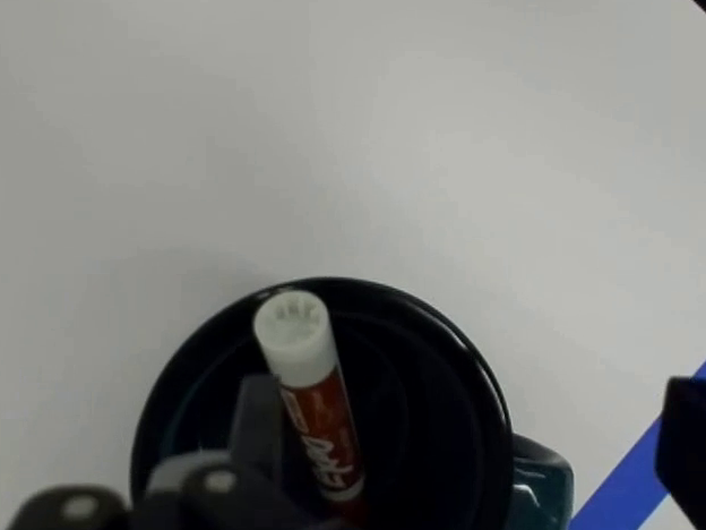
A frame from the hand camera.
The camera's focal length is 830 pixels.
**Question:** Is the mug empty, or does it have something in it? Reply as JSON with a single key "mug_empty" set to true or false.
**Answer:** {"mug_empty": false}

**Question:** farther from camera: the spot at (636,420) than the spot at (182,356)?
**Answer:** yep

**Question:** Pick the nearer of the marker at (319,422) and the spot at (50,253).
**Answer:** the marker at (319,422)

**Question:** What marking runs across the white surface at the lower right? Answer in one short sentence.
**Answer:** A blue stripe runs diagonally across the white surface.

**Question:** Say whether the spot at (689,394) sits closer to the lens than the spot at (654,90) does.
**Answer:** yep

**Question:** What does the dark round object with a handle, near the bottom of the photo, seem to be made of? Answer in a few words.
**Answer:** Glossy glazed ceramic

**Question:** Estimate how far from the lens the spot at (516,334) is.
**Answer:** 32.7 cm

